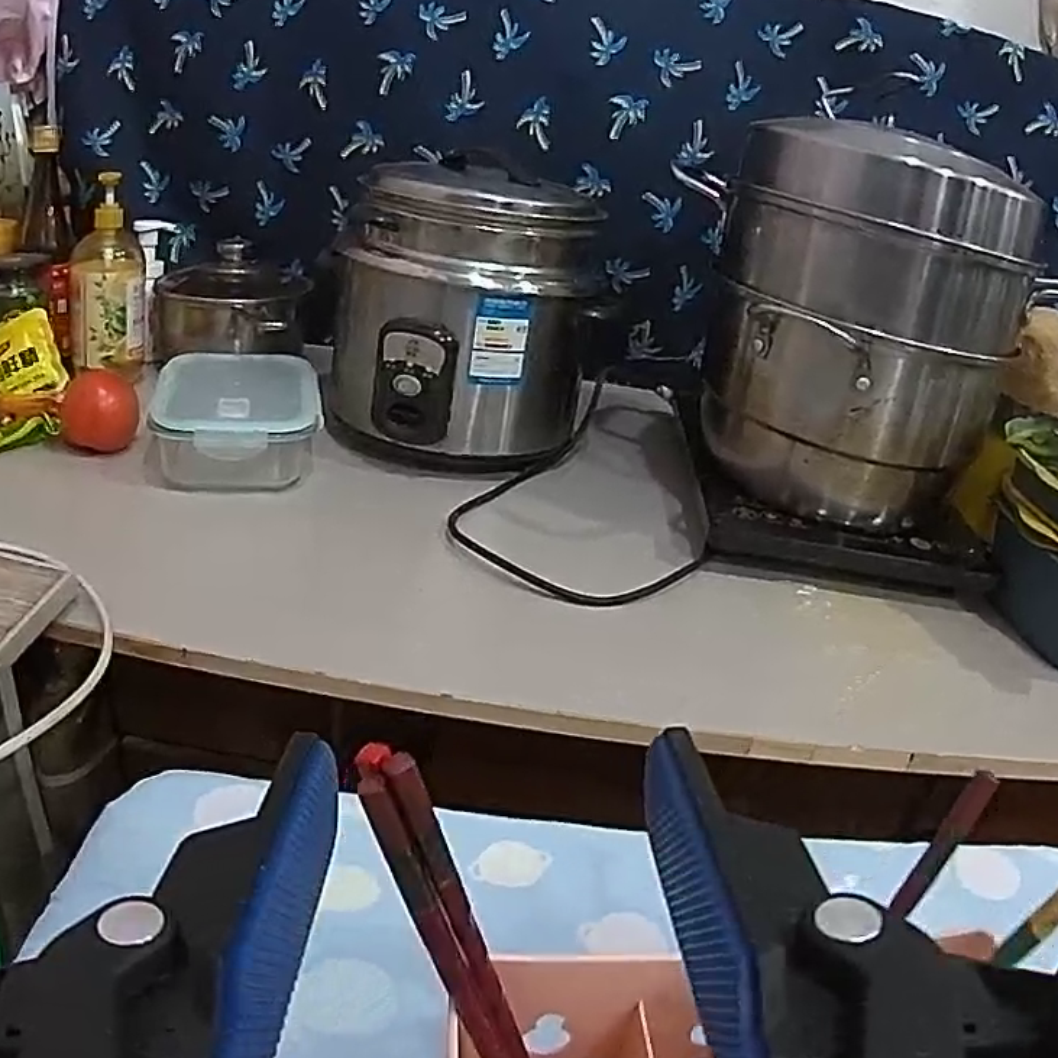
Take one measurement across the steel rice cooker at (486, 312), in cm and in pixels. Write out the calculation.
Real size: about 25.4 cm
Edge pixels: (337, 303), (610, 320)
Apparent size = sqrt((610 - 337)^2 + (320 - 303)^2) = 274 px
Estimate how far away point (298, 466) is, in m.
0.75
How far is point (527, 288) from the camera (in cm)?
74.1
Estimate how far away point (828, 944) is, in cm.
7.0
